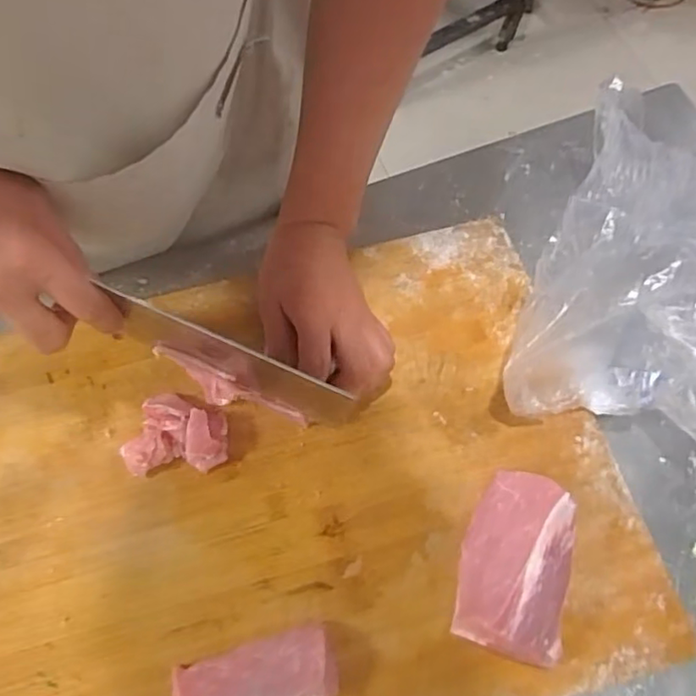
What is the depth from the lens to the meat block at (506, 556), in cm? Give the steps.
Edge pixels: (533, 473), (511, 659)
Physical size across the line of sight ≈ 12.9 cm
Size in the image = √((533 − 511)² + (659 − 473)²) = 187 px
Focal length ≈ 600 px
Distance from the camera = focal length × physical size / size in the image = 600 × 12.9 / 187 = 41.4 cm
